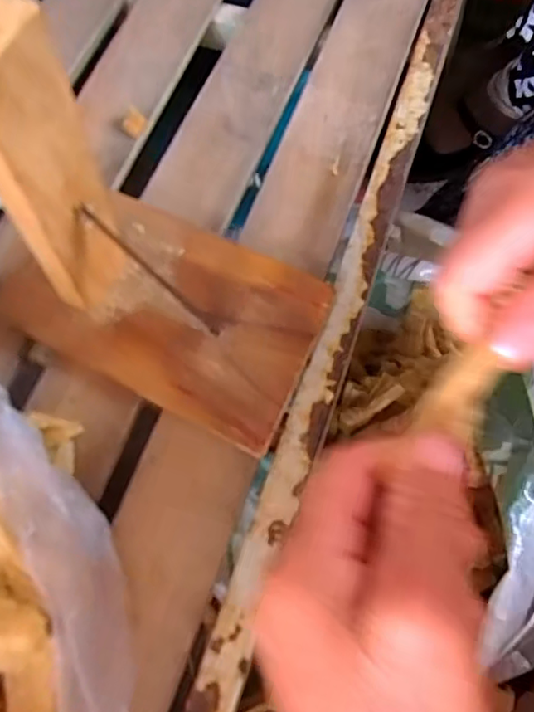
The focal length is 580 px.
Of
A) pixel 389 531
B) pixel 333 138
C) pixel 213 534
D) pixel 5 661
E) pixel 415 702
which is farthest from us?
pixel 333 138

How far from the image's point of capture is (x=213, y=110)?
0.39 metres

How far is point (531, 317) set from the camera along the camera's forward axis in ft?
0.62

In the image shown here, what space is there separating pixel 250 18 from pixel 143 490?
1.128 feet

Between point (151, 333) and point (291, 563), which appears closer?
point (291, 563)

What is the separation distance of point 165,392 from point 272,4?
31.3 centimetres

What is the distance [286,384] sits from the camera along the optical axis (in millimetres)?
313

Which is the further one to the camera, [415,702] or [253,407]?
[253,407]

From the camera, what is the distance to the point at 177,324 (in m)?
0.33

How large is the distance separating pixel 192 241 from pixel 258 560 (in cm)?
17.8

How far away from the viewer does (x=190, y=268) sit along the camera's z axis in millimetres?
340

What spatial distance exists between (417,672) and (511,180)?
0.494ft

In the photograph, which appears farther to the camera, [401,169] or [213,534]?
[401,169]

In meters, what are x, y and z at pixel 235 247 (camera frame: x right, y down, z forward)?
(-0.018, -0.064, 0.341)

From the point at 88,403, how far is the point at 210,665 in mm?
141

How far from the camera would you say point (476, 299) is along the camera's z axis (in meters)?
0.20

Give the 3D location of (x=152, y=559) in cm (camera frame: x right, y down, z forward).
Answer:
(-5.6, 9.9, 30.4)

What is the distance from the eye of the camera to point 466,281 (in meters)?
0.20

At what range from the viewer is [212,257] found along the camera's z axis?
0.34 m

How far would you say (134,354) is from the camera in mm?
322

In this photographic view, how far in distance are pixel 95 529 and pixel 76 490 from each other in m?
0.02

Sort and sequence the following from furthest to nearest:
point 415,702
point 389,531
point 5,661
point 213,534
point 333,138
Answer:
point 333,138 → point 213,534 → point 5,661 → point 389,531 → point 415,702

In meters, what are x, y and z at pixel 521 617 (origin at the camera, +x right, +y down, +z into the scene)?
(0.153, 0.156, 0.361)
